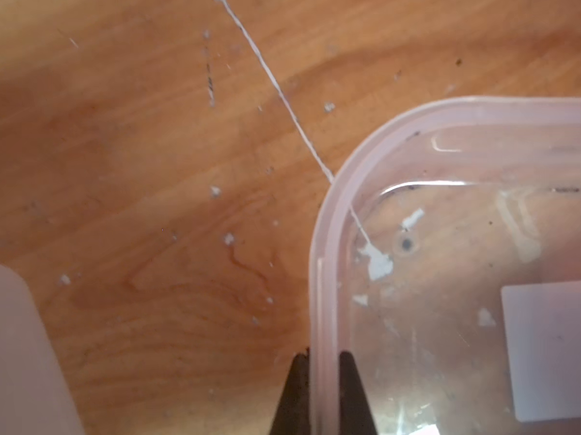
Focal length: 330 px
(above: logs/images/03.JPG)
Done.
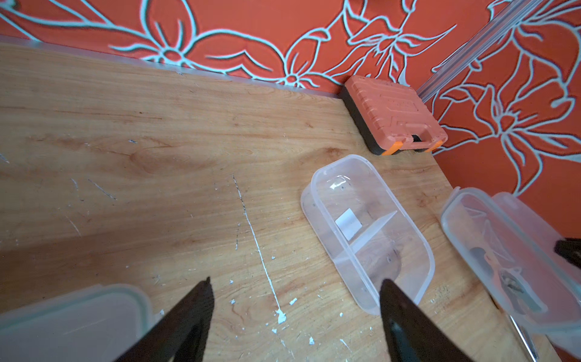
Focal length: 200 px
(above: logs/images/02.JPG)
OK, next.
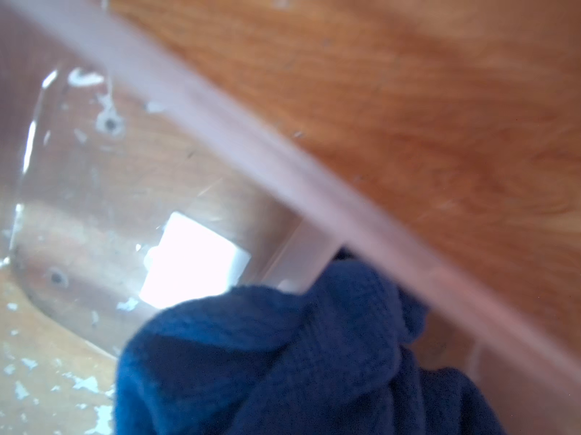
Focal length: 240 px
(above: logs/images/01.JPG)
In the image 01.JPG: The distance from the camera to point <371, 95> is 7.9 cm.
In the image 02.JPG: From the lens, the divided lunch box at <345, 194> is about 36.4 cm away.
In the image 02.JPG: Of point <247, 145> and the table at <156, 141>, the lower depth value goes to the table at <156, 141>.
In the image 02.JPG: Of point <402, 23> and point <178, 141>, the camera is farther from point <402, 23>.
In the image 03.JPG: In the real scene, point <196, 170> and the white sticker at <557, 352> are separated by 15.0 cm, point to point.
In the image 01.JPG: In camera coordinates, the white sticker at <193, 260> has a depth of 10.2 cm.
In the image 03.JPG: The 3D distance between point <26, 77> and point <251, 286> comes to 12.4 cm.
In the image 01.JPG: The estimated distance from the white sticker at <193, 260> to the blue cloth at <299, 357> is 6.4 cm.
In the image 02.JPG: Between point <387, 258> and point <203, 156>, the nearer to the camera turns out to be point <203, 156>.
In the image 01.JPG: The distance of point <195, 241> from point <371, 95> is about 8.3 cm.
